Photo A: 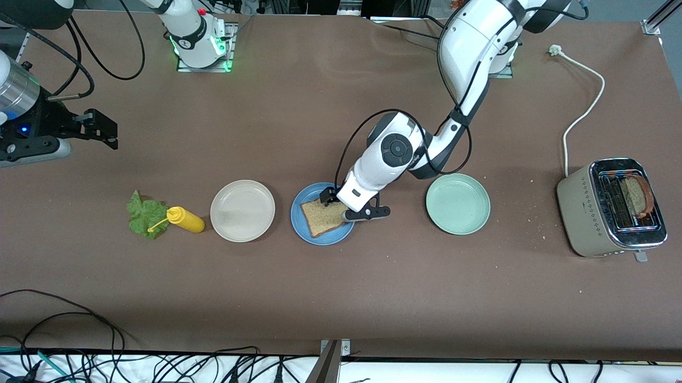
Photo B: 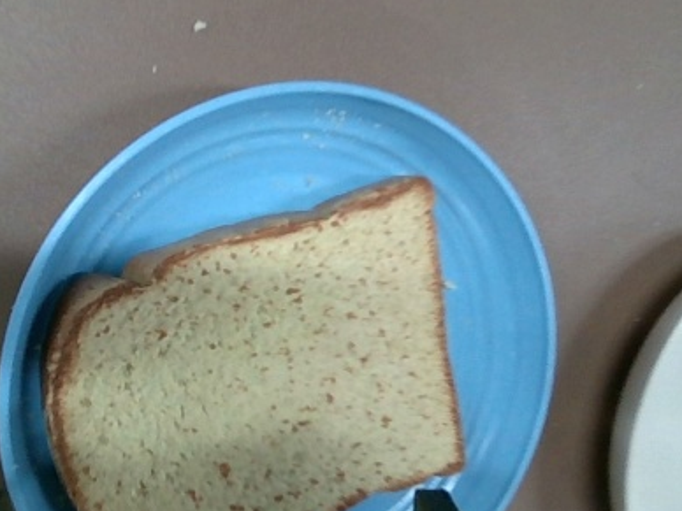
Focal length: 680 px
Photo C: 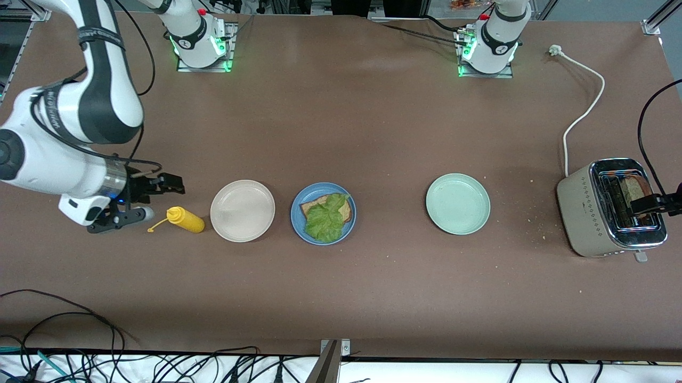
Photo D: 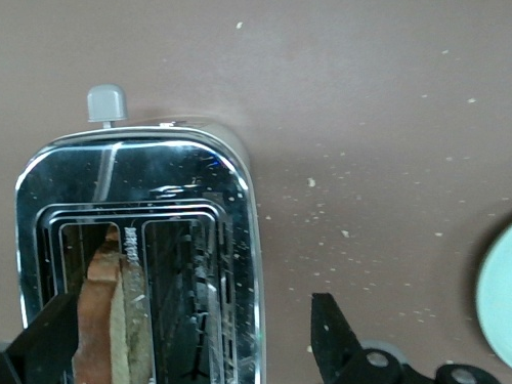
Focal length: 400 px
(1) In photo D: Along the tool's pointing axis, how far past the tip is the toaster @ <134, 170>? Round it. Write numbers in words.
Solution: Seven centimetres
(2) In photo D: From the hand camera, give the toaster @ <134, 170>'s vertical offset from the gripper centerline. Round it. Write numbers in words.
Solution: Five centimetres up
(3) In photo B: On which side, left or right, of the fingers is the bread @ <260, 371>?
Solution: Right
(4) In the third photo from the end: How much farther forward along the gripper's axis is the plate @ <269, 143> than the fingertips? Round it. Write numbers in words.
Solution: Seven centimetres
